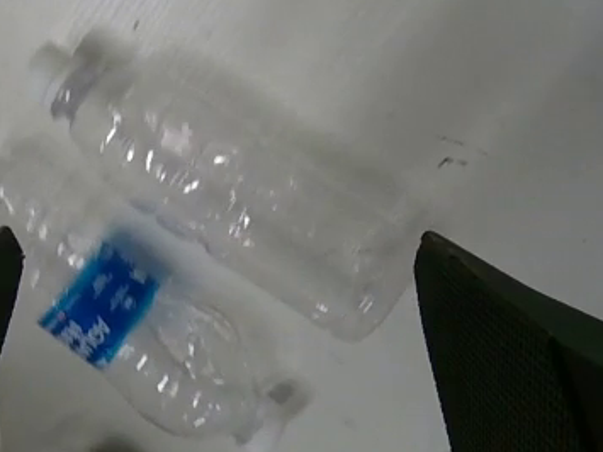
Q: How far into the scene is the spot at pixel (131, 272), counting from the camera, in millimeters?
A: 365
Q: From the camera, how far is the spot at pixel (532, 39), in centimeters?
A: 32.0
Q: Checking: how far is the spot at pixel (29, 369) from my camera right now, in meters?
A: 0.431
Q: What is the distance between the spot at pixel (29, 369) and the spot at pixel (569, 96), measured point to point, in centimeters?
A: 36.1
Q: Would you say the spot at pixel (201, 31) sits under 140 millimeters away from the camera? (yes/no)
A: no
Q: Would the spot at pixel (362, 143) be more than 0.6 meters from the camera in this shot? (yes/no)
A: no
